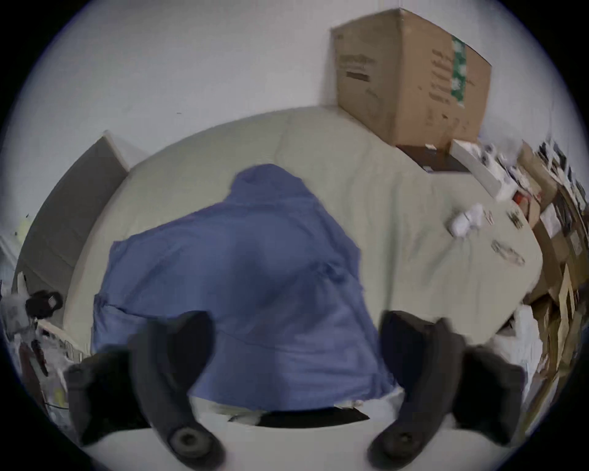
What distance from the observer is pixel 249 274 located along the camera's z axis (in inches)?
10.29

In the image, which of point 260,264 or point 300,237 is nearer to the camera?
point 260,264

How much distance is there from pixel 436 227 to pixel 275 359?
0.379 m

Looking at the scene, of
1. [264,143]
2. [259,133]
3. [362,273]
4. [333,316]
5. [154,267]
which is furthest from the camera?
[259,133]

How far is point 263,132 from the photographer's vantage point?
62.6 cm

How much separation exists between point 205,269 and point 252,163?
343 mm

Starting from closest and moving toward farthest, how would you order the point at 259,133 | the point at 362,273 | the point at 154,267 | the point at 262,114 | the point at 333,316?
the point at 333,316 < the point at 362,273 < the point at 154,267 < the point at 259,133 < the point at 262,114

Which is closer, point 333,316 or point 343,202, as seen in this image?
point 333,316

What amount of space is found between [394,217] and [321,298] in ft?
0.718

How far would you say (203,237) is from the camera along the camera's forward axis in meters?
0.315

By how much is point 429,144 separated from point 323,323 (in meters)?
0.714

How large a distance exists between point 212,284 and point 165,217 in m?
0.300

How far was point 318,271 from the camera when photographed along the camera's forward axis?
265 millimetres

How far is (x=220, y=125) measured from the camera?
824mm

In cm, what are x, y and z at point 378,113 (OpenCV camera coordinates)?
(31.0, -45.2, 49.0)

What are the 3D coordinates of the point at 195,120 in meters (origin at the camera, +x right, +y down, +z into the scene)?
(-0.586, -0.681, 0.774)

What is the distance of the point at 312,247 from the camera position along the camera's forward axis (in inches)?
11.46

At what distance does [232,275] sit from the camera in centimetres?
25.8

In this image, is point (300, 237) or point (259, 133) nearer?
point (300, 237)

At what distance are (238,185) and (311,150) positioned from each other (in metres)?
0.244

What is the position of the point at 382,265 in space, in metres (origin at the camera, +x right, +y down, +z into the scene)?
(0.145, 0.049, 0.260)

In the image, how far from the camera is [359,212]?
329mm

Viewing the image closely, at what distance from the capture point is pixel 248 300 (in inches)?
9.11
